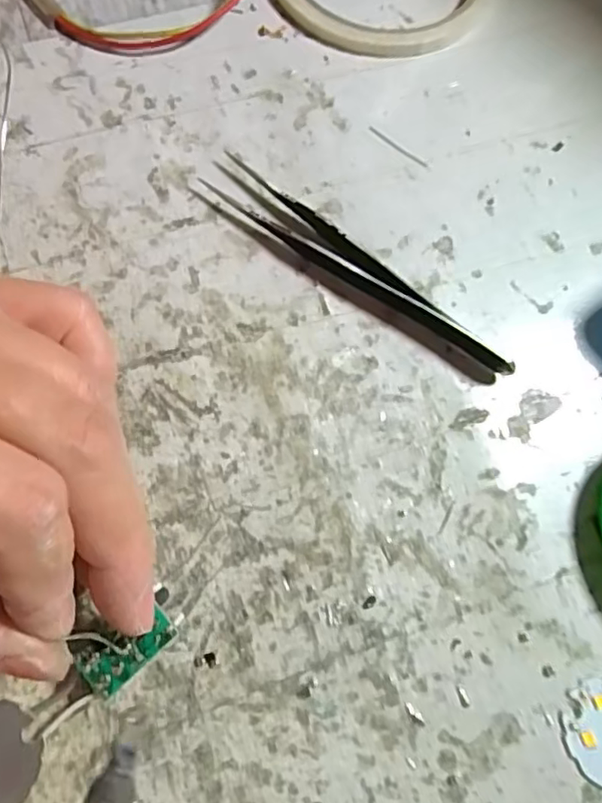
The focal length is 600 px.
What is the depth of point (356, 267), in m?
0.192
